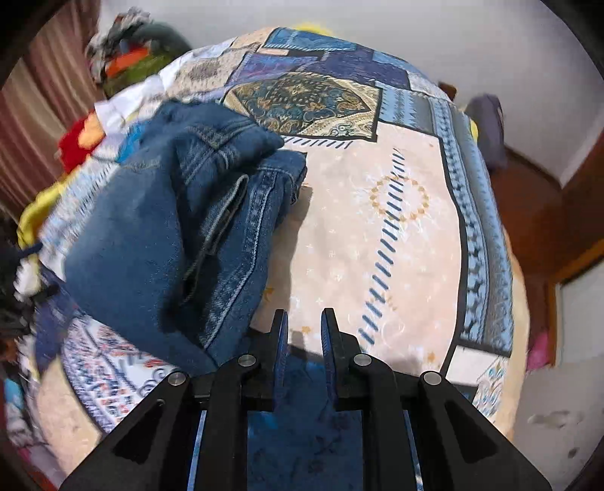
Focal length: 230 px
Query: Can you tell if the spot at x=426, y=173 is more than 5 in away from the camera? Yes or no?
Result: Yes
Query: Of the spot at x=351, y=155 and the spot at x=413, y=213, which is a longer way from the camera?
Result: The spot at x=351, y=155
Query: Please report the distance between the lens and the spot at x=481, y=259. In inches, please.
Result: 6.3 in
